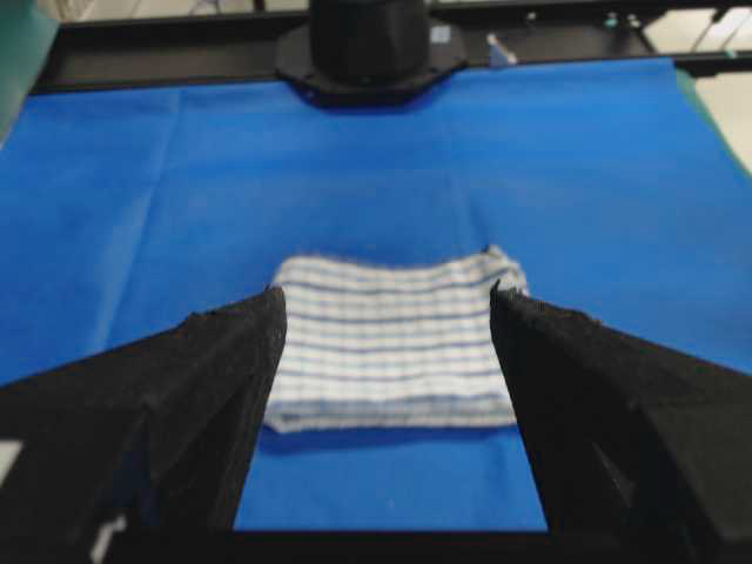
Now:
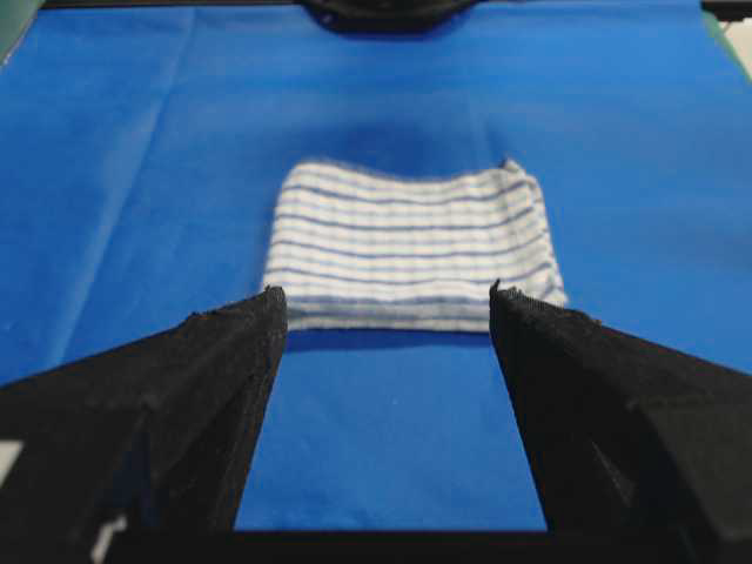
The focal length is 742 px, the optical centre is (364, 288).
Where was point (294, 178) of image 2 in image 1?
[284, 272]
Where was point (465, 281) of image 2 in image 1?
[455, 375]
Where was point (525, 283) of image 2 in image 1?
hidden
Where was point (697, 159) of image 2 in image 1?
[674, 231]
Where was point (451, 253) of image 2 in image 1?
[440, 344]
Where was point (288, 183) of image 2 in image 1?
[278, 279]
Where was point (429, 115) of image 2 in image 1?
[413, 195]
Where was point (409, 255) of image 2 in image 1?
[399, 349]
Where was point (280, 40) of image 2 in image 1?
[265, 119]
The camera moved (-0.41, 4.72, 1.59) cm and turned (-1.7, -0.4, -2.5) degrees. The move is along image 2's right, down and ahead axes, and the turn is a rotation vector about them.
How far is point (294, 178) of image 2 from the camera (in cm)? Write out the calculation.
In image 1: (284, 272)
Lens distortion: small
Without the rotation = (284, 272) rotated by (1.7, 0.4, 2.5) degrees = (290, 247)
Disparity in y = 247 - 178 = 69 px
Pixels from centre = 247 - 288 = -41 px
Depth = (focal length * move down - pixels from centre * move ahead) / disparity = (742 * 4.72 - (-41) * 1.59) / 69 = (3502.24 - (-65.19)) / 69 = 3567.43 / 69 = 51.7 cm
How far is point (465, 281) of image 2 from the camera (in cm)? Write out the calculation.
In image 1: (455, 375)
Lens distortion: small
Without the rotation = (455, 375) rotated by (1.7, 0.4, 2.5) degrees = (457, 357)
Disparity in y = 357 - 281 = 76 px
Pixels from centre = 357 - 288 = 69 px
Depth = (focal length * move down - pixels from centre * move ahead) / disparity = (742 * 4.72 - 69 * 1.59) / 76 = (3502.24 - 109.71) / 76 = 3392.53 / 76 = 44.6 cm
